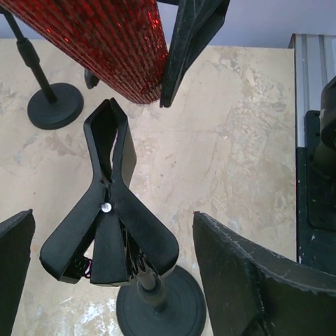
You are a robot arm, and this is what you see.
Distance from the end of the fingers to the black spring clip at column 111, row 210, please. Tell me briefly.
Approximately 3.7 centimetres.
